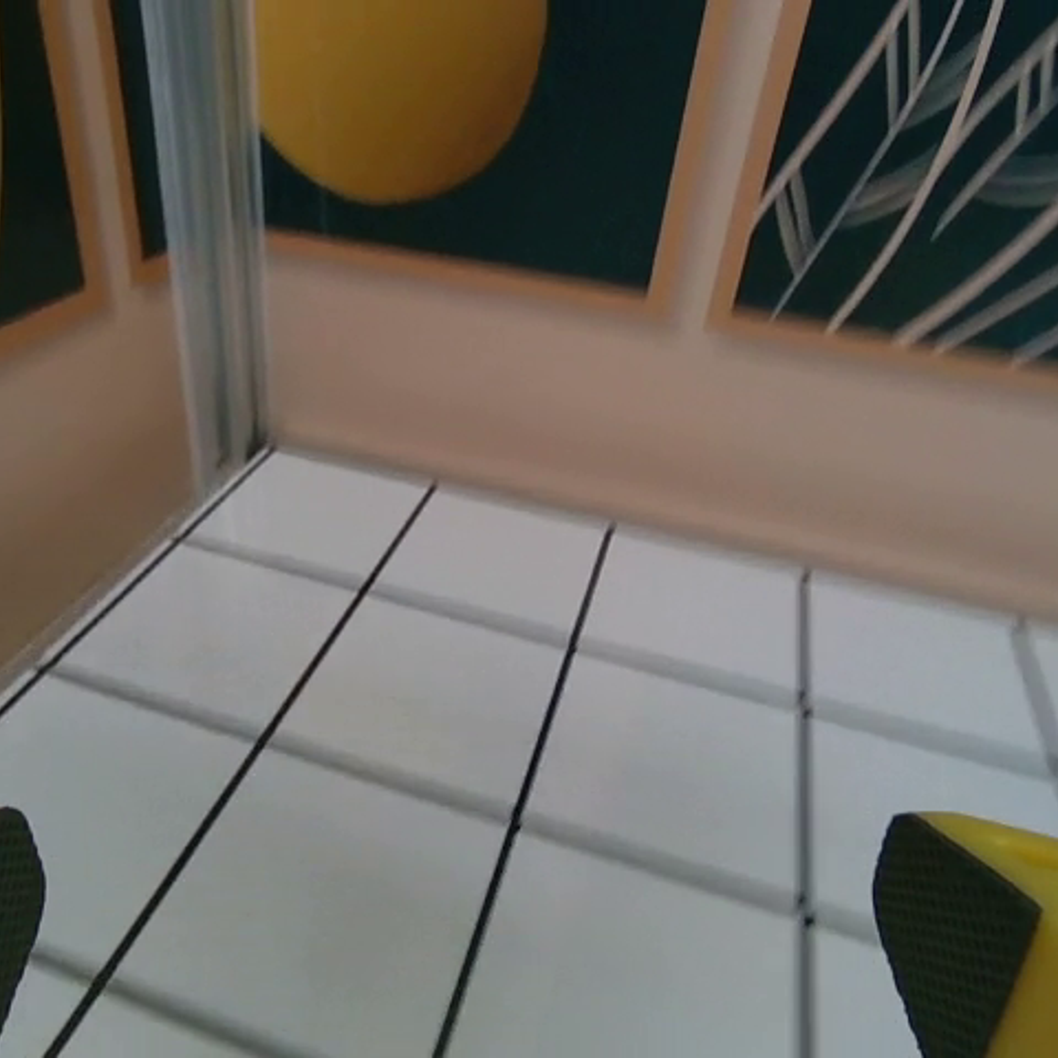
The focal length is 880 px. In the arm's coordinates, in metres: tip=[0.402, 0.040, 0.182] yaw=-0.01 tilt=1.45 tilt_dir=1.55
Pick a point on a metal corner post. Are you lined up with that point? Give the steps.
Metal corner post: pixel (208, 219)
Going straight down, the gripper lands: below the image
Error right in the image ≈ -0.126 m
Error up in the image ≈ 0.415 m
Image right, in the arm's axes = (cos(yaw), sin(yaw)) = (cos(-0.01), sin(-0.01)) = (1.000, -0.010)
Image up, in the arm's axes = (-sin(yaw), cos(yaw)) = (0.010, 1.000)
Move = error right × image right + error up × image up = -0.126 × (1.000, -0.010) + 0.415 × (0.010, 1.000) = (-0.122, 0.416) m
Goal = tip + move = (0.402, 0.040) + (-0.122, 0.416) = (0.280, 0.456) m
Distance to move = √((-0.122)² + 0.416²) = 0.434 m
Lined up (within 0.02 m)? 0.434 ≥ 0.02, so no
